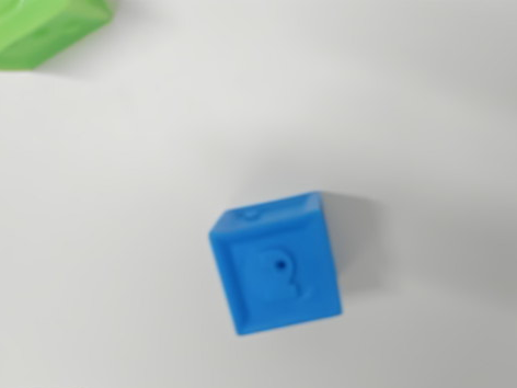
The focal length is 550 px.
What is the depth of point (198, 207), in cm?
30.4
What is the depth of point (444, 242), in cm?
31.1
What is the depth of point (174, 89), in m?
0.29
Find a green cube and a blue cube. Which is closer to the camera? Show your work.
Green cube: at (8, 33), depth ≈ 23.4 cm
Blue cube: at (273, 252), depth ≈ 26.1 cm
Depths: 23.4 < 26.1
Closer to the camera: green cube
